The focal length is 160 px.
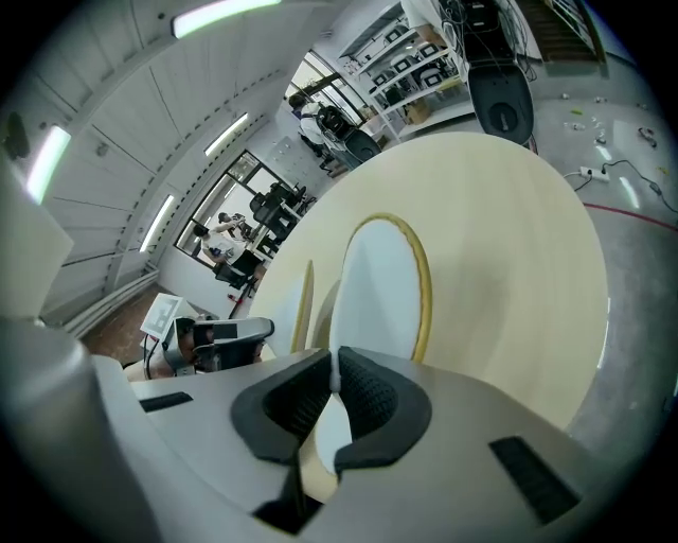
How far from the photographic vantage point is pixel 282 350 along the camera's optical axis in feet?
0.562

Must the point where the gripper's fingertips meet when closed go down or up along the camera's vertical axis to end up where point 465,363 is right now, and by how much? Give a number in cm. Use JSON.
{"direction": "down", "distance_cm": 4.1}

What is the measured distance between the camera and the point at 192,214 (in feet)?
11.445

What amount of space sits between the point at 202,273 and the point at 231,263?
2554 mm

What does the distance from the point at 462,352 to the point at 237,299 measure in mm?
5351

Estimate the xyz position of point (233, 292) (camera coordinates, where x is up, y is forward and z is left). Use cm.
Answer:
(-71.0, 431.0, 303.2)

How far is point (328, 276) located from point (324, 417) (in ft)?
0.891

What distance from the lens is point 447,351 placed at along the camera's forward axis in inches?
5.38

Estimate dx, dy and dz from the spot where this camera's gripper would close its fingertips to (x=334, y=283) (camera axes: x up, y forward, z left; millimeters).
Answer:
(21, 233, -6)

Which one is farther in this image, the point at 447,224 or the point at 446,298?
the point at 447,224

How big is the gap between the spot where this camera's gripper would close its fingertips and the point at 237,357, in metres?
0.148

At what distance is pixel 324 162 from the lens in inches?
188.62

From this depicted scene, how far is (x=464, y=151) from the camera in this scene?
10.12 inches

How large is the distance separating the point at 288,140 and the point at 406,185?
547.4 cm

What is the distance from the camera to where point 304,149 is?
4.375 m

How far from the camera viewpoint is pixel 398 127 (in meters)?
2.399

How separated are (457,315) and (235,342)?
0.862 ft

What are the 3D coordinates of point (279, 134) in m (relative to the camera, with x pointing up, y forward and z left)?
(4.232, 4.013, 1.751)

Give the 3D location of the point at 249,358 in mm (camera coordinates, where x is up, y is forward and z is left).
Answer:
(-119, 180, 112)

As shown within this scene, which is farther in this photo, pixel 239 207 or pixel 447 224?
pixel 239 207

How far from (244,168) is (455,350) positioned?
18.804 ft

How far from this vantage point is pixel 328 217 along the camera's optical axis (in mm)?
563

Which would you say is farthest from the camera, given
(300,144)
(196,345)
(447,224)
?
(300,144)

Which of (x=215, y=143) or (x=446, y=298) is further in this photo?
(x=215, y=143)

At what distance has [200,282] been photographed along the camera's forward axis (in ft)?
12.635

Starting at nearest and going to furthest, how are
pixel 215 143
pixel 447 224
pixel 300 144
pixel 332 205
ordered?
pixel 447 224, pixel 332 205, pixel 215 143, pixel 300 144

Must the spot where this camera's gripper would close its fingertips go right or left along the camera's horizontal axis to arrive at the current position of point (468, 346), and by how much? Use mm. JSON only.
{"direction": "right", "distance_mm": 143}
